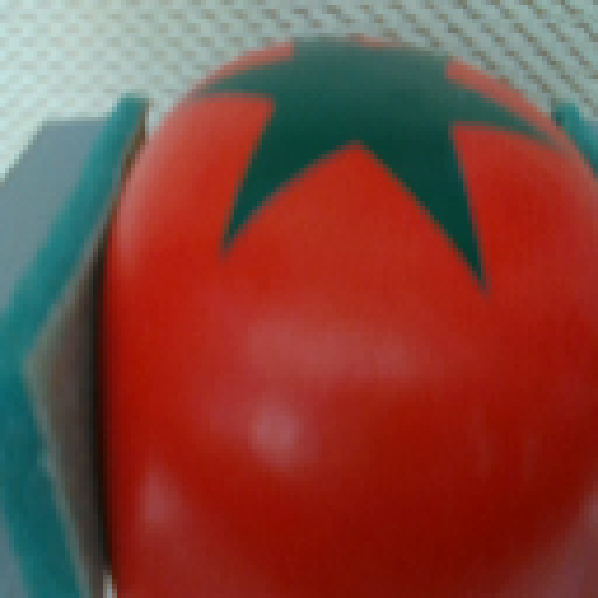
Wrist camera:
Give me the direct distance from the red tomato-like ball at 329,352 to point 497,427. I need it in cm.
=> 1.6 centimeters
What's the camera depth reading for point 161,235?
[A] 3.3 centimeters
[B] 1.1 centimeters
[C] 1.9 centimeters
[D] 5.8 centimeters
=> [D] 5.8 centimeters
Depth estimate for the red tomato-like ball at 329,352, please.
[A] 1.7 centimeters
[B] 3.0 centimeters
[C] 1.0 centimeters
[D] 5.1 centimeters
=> [D] 5.1 centimeters
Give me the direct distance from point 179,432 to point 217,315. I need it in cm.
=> 0.9 centimeters
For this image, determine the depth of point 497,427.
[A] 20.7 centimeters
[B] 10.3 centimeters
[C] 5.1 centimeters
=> [C] 5.1 centimeters
